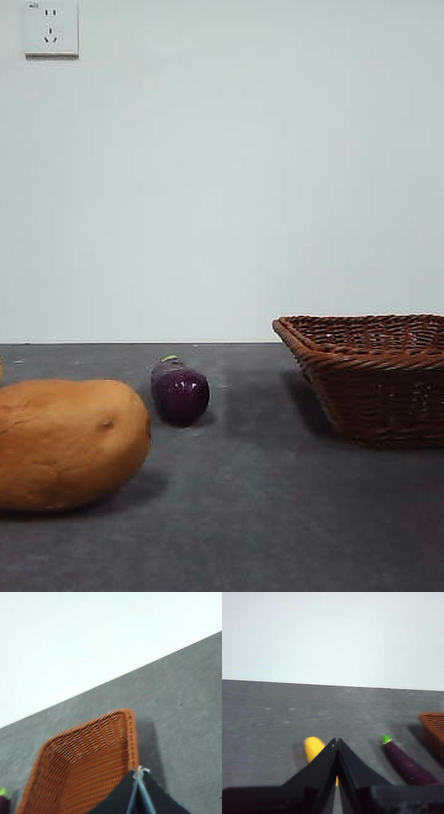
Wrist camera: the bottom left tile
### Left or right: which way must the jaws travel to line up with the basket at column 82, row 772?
Left, as far as I can tell.

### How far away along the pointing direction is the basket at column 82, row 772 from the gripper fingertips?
Close to 28.2 cm.

